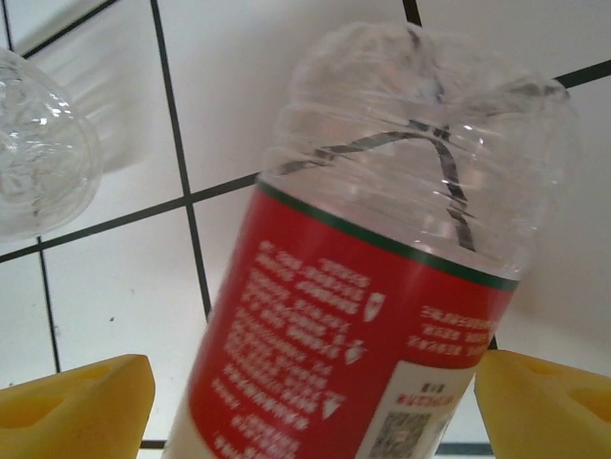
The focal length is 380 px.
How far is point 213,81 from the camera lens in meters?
0.15

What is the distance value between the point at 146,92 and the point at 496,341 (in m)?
0.17

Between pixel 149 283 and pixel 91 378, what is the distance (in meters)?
0.09

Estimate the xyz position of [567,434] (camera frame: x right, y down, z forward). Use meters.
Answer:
(0.043, 0.033, 0.061)

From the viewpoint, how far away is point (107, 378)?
0.08 meters

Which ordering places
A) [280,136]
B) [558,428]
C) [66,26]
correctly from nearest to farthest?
[558,428] → [280,136] → [66,26]

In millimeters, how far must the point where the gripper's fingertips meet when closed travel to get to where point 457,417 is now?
54

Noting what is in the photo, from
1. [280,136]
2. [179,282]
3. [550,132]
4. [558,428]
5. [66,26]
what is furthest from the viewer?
[66,26]

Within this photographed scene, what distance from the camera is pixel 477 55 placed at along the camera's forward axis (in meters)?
0.11

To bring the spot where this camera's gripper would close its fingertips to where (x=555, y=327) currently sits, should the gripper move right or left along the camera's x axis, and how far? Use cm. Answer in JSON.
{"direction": "right", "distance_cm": 6.8}

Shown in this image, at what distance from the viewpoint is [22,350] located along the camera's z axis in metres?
0.20

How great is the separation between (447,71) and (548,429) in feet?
0.32

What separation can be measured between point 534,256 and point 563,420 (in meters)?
0.06

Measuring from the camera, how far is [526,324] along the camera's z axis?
107mm

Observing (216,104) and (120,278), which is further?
(120,278)

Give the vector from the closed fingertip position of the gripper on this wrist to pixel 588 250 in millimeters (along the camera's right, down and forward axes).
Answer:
(75, -30, 8)

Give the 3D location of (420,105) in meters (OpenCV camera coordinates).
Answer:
(0.034, -0.038, 0.112)

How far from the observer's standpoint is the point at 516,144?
4.14 inches

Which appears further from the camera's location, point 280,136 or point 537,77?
point 280,136

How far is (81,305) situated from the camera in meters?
0.18

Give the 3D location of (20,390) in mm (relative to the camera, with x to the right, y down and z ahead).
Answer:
(-55, 30, 72)

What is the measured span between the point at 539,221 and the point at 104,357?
0.610 feet

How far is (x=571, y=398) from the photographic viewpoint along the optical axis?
0.219 ft

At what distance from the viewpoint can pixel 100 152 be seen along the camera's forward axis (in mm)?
174

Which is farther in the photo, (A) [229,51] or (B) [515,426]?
(A) [229,51]

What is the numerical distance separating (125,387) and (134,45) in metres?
0.15

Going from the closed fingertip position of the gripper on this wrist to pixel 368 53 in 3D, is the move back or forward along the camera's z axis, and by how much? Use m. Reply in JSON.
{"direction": "forward", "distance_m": 0.028}
